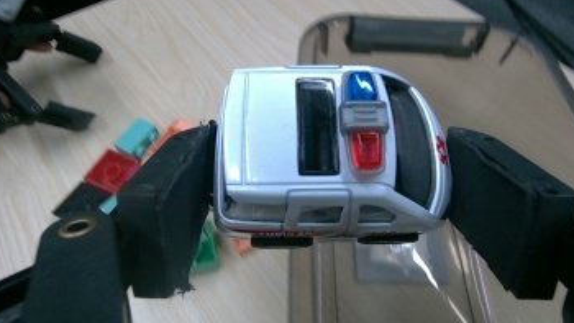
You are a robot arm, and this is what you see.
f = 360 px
Planning a pinch grasp: is the white toy police car narrower than the 3.1 cm finger gap? No
How far from the camera would you say the white toy police car is? 7.8 cm from the camera.
